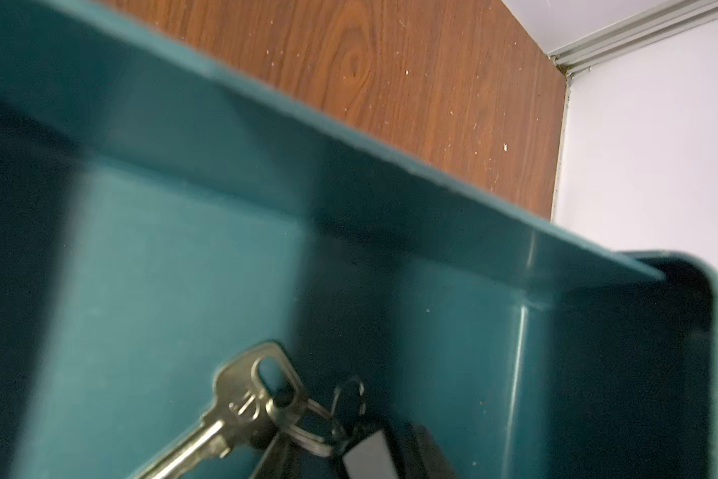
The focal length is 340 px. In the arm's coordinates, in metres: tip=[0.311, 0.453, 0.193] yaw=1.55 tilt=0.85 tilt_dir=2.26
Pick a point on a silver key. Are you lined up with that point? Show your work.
Silver key: pixel (238, 422)
Where the gripper would land, going straight down: (333, 449)
Error right in the image ≈ -0.020 m
Error up in the image ≈ 0.006 m
Image right, in the arm's axes = (cos(yaw), sin(yaw)) = (cos(1.55), sin(1.55)) = (0.021, 1.000)
Image up, in the arm's axes = (-sin(yaw), cos(yaw)) = (-1.000, 0.021)
Move = error right * image right + error up * image up = -0.020 * (0.021, 1.000) + 0.006 * (-1.000, 0.021) = (-0.006, -0.020) m
Goal = tip + move = (0.311, 0.453) + (-0.006, -0.020) = (0.305, 0.433) m
Distance to move = sqrt((-0.006)^2 + (-0.020)^2) = 0.021 m
Lined up (within 0.02 m)? 0.021 >= 0.02, so no
